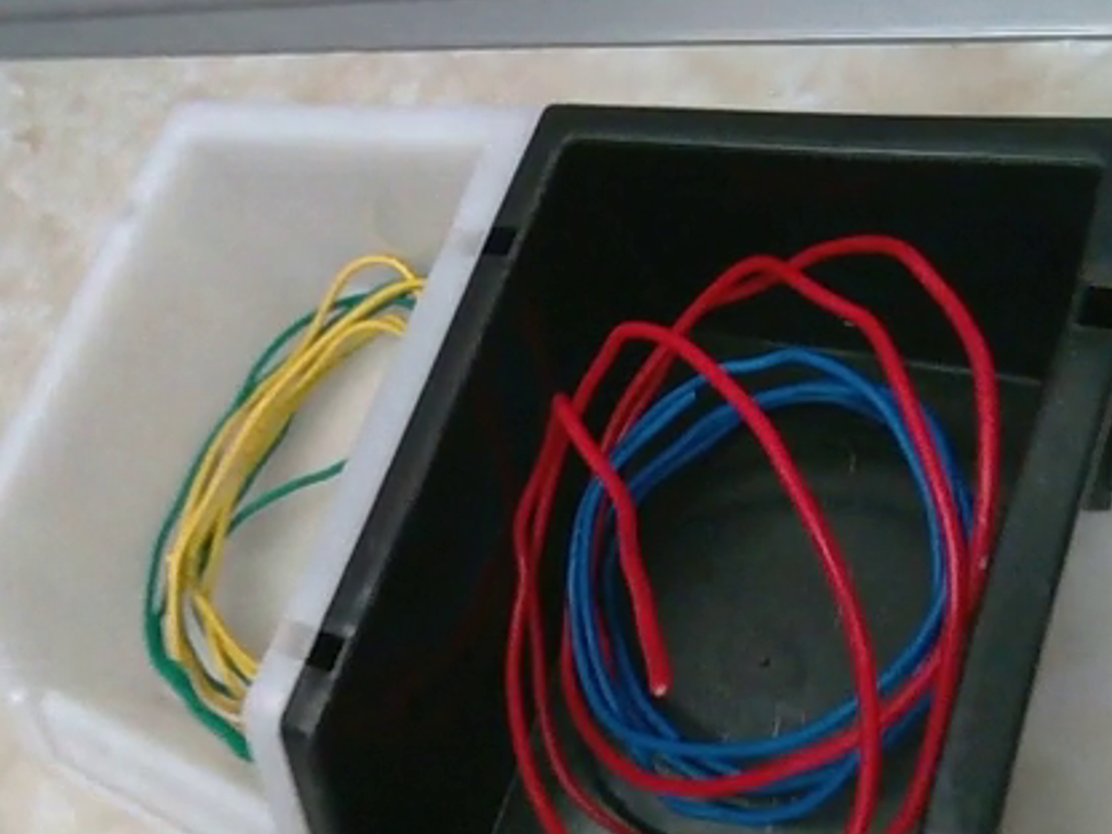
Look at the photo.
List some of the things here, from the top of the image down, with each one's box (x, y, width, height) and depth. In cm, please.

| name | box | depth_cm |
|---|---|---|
| yellow wire | [163, 254, 262, 478] | 29.6 |
| green wire | [144, 289, 270, 473] | 31.3 |
| blue wire | [567, 348, 406, 478] | 23.3 |

